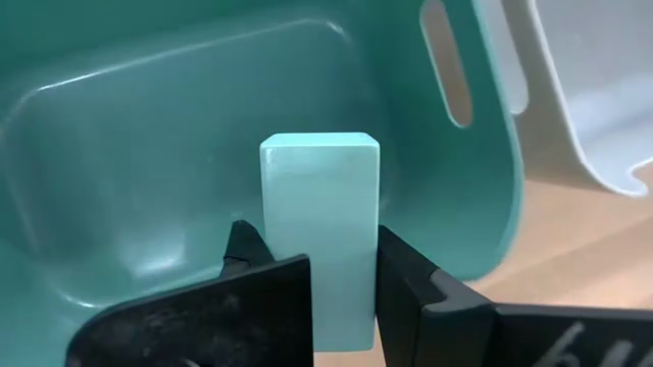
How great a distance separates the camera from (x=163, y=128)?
16.0cm

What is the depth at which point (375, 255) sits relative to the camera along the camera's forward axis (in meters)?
0.09

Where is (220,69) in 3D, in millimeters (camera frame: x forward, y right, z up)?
(163, -53, 58)

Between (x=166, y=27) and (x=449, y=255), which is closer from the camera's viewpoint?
(x=449, y=255)

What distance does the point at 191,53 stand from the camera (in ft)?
0.53

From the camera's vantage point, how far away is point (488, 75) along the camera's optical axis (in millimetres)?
104

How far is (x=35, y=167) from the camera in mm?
151

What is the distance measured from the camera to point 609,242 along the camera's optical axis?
0.647 ft

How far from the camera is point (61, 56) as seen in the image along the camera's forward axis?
0.472 ft

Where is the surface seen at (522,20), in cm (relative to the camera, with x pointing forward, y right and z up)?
(10.3, 6.1, 5.2)

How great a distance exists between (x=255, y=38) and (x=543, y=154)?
0.14 metres

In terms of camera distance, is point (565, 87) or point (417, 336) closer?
point (417, 336)

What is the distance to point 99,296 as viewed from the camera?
154 mm

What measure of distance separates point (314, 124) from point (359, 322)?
10.4cm

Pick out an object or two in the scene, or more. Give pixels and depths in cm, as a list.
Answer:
- teal bin (122, 133): 15.7 cm
- light teal bar (320, 224): 8.5 cm

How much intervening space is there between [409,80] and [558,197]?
0.12m

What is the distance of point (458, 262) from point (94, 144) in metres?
0.17

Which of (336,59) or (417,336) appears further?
(336,59)
